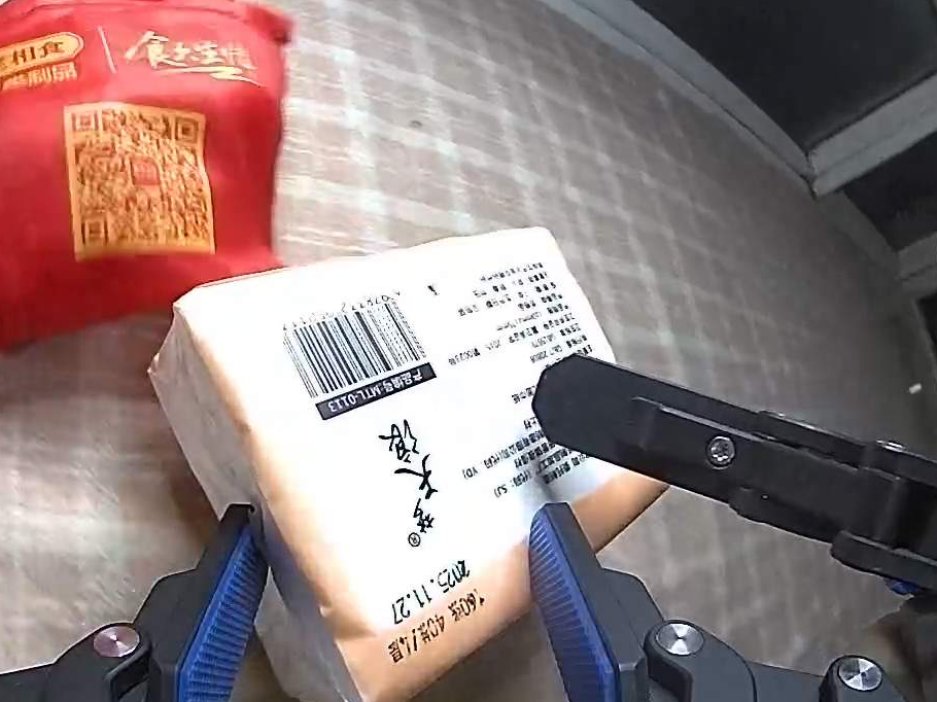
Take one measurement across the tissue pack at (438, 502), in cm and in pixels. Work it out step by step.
Actual size ≈ 8.0 cm
Edges: (336, 259), (494, 635)
Size in pixels = sqrt((494 - 336)^2 + (635 - 259)^2) = 408 px
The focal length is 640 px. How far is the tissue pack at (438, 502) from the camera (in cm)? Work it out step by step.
Depth = focal length * actual size / size in pixels = 640 * 8.0 / 408 = 12.5 cm
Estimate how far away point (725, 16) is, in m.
0.495
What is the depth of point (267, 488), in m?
0.105
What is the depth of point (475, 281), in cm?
14.0
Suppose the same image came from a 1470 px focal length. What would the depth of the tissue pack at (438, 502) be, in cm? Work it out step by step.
Depth = focal length * actual size / size in pixels = 1470 * 8.0 / 408 = 28.8 cm
